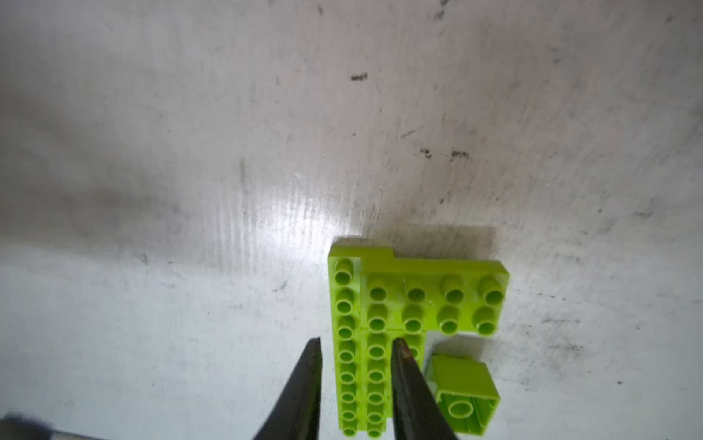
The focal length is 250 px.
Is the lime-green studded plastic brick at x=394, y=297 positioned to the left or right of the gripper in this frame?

Right.

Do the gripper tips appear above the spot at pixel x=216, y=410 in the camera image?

Yes.

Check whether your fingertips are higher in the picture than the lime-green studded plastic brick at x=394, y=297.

No.

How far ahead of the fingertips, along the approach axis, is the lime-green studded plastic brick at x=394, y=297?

0.020 m.

